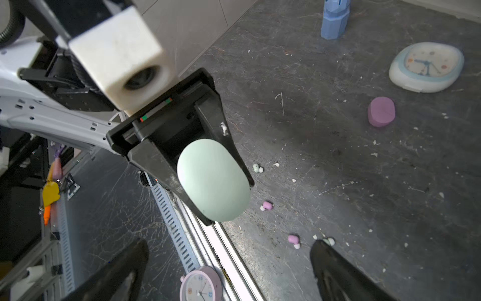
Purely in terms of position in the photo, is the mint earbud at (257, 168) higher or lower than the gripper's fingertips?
higher

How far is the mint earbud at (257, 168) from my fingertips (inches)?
12.9 inches

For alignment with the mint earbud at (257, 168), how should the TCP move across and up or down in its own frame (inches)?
2.8 inches to the right / 5.3 inches down

